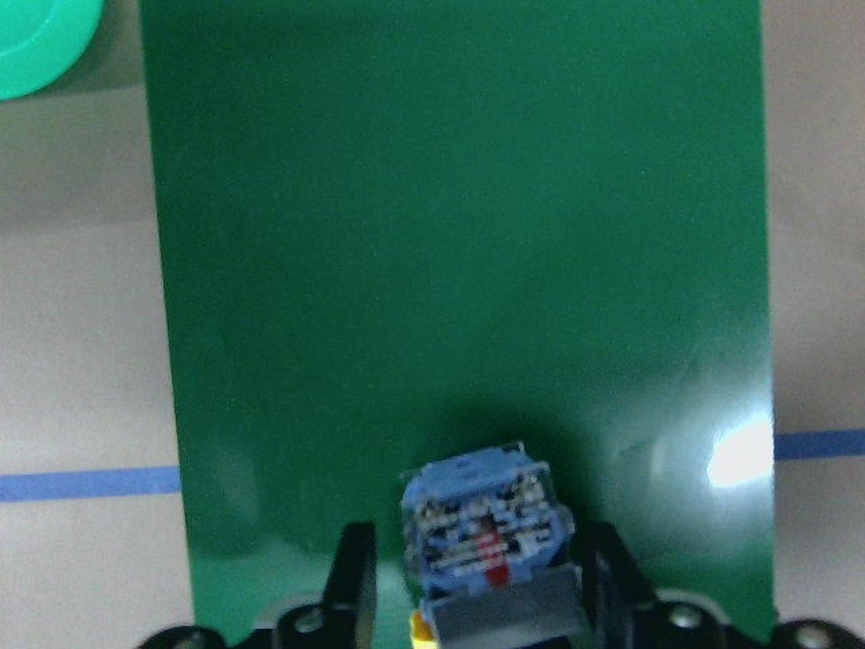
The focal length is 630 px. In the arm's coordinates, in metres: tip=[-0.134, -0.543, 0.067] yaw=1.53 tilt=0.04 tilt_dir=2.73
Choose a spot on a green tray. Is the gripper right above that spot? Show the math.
Green tray: at (461, 226)
Going straight down, the gripper lands at: (484, 551)
Offset right in the picture ≈ -0.005 m
Offset up in the picture ≈ 0.083 m
Picture right, in the arm's axes = (cos(yaw), sin(yaw)) = (cos(1.53), sin(1.53)) = (0.041, 0.999)
Picture up, in the arm's axes = (-sin(yaw), cos(yaw)) = (-0.999, 0.041)
Move = offset right × picture right + offset up × picture up = -0.005 × (0.041, 0.999) + 0.083 × (-0.999, 0.041) = (-0.083, -0.002) m
Target = tip + move = (-0.134, -0.543) + (-0.083, -0.002) = (-0.217, -0.545) m
Length of the move = √((-0.083)² + (-0.002)²) = 0.083 m
Lined up (within 0.02 m)? 0.083 ≥ 0.02, so no
